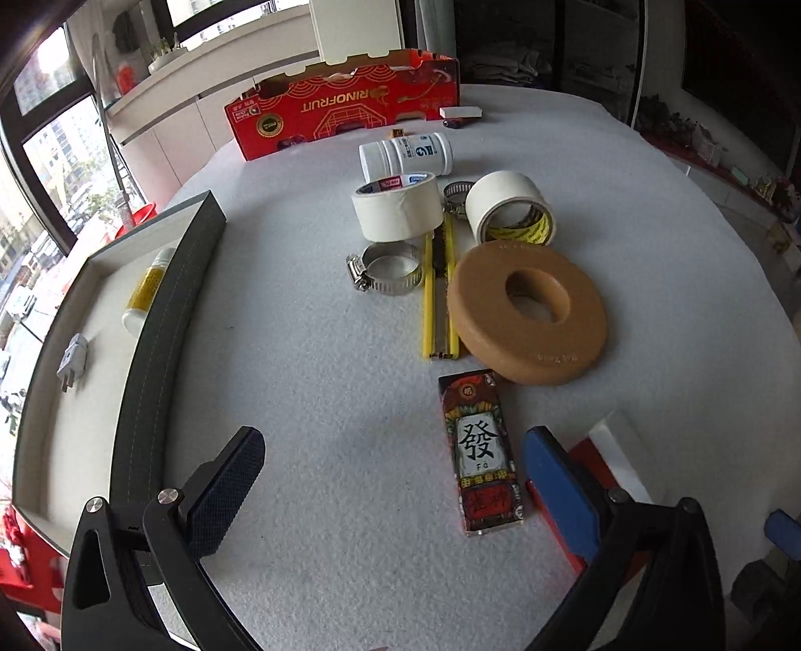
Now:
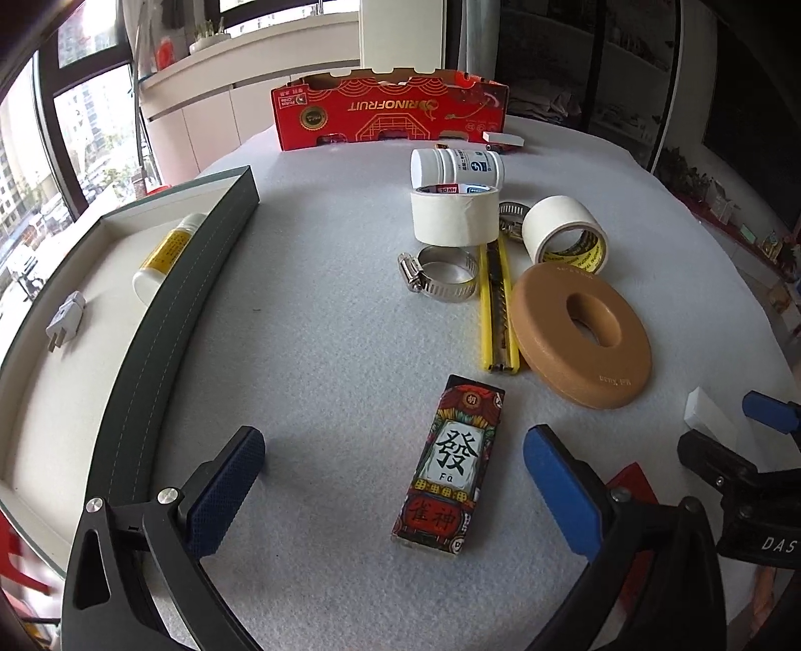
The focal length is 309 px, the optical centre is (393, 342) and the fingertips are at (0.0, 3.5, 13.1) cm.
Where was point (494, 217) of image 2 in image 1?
[434, 205]
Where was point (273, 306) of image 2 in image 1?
[243, 322]
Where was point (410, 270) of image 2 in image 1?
[355, 270]
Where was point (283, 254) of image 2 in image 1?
[249, 271]
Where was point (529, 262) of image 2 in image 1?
[473, 243]
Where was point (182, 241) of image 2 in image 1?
[157, 278]
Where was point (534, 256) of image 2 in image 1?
[476, 236]
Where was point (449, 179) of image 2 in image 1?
[396, 169]
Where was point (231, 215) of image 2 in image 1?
[199, 242]
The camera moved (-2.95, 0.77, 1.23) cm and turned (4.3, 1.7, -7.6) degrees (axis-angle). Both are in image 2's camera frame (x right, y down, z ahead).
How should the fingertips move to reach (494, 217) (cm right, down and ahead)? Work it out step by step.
Same point in image 1: (434, 205)
Lens distortion: too large to triangulate
Depth ≈ 15.6 cm
Right of the camera ≈ 5.7 cm
Down from the camera ≈ -7.0 cm
From the fingertips = (right, down, depth) - fingertips = (5.7, -7.0, 15.6) - (0.0, 3.5, 13.1) = (5.7, -10.5, 2.5) cm
Between the fingers? no
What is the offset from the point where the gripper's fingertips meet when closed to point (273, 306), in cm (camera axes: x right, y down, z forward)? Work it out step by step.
Same point in image 1: (243, 322)
Lens distortion: too large to triangulate
Depth ≈ 15.3 cm
Right of the camera ≈ -6.3 cm
Down from the camera ≈ -1.9 cm
From the fingertips = (right, down, depth) - fingertips = (-6.3, -1.9, 15.3) - (0.0, 3.5, 13.1) = (-6.3, -5.4, 2.2) cm
Between the fingers? no
